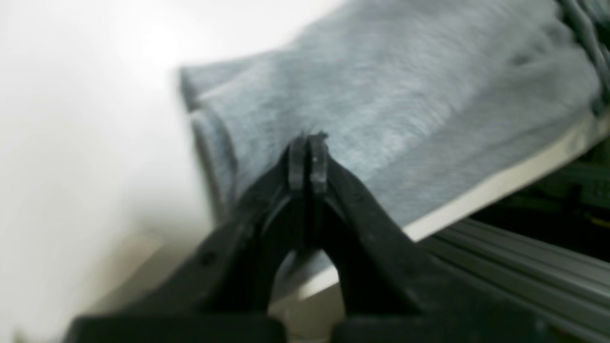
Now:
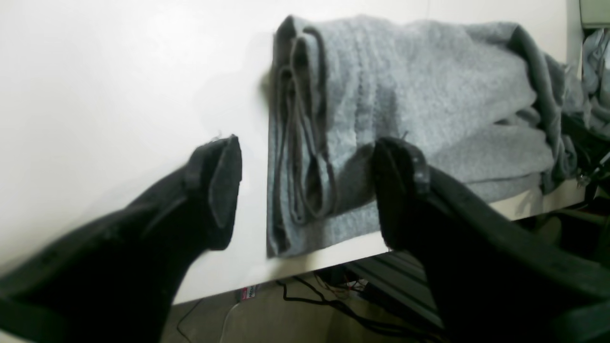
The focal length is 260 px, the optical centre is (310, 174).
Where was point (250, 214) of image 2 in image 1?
hidden
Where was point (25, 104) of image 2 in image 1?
out of view
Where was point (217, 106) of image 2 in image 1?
[124, 183]
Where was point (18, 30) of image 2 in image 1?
out of view
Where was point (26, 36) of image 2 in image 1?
out of view
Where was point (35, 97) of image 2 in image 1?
out of view
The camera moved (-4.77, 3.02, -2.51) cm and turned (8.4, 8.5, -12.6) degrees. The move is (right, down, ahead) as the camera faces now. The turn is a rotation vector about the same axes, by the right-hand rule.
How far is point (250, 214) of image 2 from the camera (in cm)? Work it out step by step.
Same point in image 1: hidden, so can't triangulate
Estimated depth ≈ 13.2 cm
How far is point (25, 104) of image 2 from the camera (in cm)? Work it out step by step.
Same point in image 1: out of view, so can't triangulate
Estimated depth ≈ 8.2 cm
